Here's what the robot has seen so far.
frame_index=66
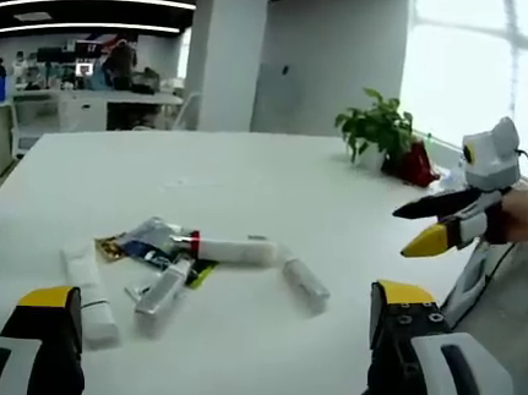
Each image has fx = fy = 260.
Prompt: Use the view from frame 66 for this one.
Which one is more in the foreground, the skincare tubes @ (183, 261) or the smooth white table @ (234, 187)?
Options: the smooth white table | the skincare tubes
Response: the skincare tubes

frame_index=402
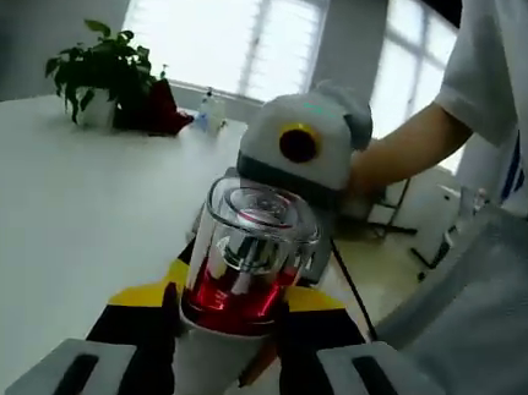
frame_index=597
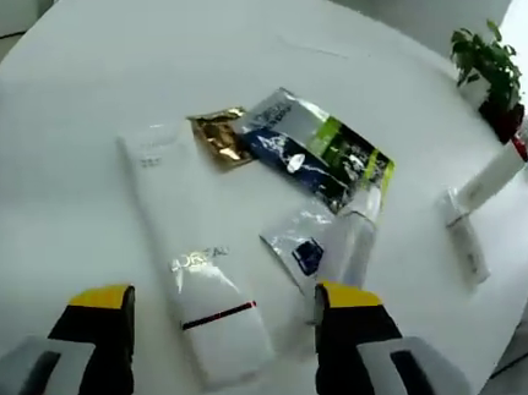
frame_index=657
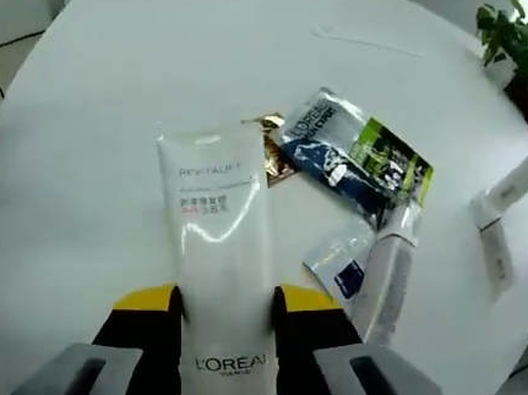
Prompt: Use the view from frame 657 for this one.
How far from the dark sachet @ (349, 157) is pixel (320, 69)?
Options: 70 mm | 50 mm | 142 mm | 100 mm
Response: 142 mm

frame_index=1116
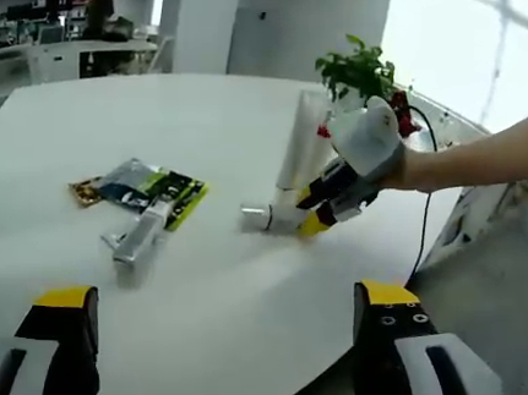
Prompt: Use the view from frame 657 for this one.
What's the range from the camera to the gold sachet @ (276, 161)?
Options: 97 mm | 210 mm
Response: 210 mm

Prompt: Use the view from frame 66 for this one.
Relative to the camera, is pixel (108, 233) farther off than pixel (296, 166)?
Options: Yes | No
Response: No

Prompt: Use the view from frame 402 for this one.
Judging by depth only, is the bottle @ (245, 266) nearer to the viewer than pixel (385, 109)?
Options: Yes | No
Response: Yes

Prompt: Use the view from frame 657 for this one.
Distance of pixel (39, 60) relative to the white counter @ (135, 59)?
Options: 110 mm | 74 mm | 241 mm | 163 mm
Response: 163 mm

